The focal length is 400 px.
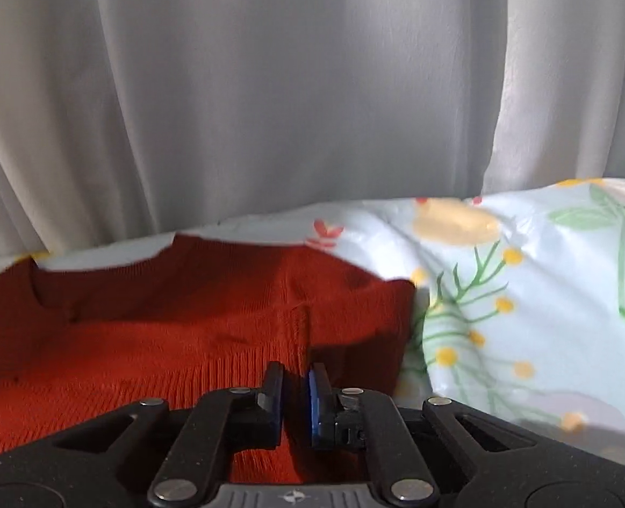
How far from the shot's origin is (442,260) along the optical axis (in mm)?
256

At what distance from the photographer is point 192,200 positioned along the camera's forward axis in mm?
380

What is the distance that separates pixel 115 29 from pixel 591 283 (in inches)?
15.62

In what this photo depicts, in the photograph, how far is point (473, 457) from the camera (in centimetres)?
6.2

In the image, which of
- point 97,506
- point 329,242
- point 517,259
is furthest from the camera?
point 329,242

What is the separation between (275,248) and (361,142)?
0.134 metres

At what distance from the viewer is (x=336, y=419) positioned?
0.302 ft

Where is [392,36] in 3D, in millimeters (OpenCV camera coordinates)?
(65, -176, 287)

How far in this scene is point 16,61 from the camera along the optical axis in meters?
0.254

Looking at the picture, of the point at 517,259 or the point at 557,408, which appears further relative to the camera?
the point at 517,259

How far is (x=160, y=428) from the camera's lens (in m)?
0.076

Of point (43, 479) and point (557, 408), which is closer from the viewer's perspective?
point (43, 479)

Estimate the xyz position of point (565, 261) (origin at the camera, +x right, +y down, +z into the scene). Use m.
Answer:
(0.167, 0.002, 0.229)

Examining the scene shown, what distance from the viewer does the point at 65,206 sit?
35.2 centimetres

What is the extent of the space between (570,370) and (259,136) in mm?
296

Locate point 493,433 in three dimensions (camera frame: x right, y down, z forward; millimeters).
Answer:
(38, 37, 72)

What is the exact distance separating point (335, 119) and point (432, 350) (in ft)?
0.722

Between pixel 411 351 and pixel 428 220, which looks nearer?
pixel 411 351

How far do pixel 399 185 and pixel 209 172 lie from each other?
178mm

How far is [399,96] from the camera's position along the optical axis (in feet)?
1.050

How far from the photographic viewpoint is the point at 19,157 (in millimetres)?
296

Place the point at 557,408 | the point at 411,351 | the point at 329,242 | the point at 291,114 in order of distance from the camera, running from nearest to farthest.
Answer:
the point at 557,408 < the point at 411,351 < the point at 329,242 < the point at 291,114

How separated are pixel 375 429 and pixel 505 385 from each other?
0.450 feet
